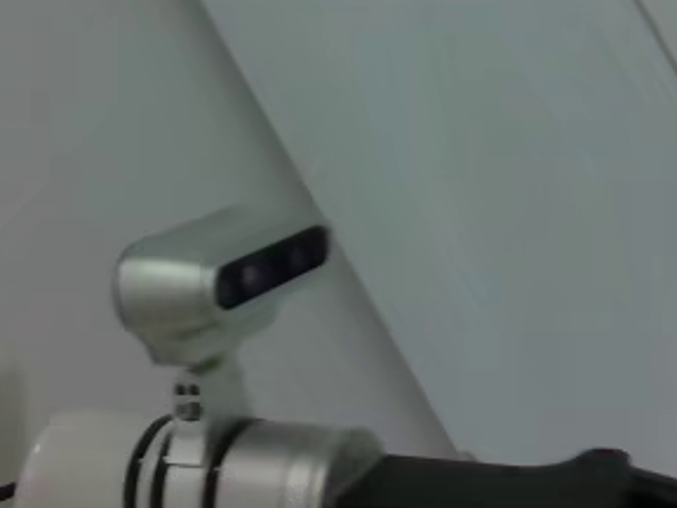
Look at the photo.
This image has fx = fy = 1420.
From where the picture was taken, the point at [515, 448] is about 1.06 m away.
The vector from the point at [41, 325] to the point at [515, 448] has a length of 0.36 m.
Out of the point at [325, 485] and the point at [424, 410], closest to the camera is the point at [325, 485].
The direct distance between the point at [588, 31] and the point at [619, 215] works out to 0.12 m.
Of the point at [41, 325] and the point at [619, 215], the camera is farther from the point at [41, 325].
The point at [588, 31] and the point at [205, 67] differ in depth, and the closer of them is the point at [588, 31].
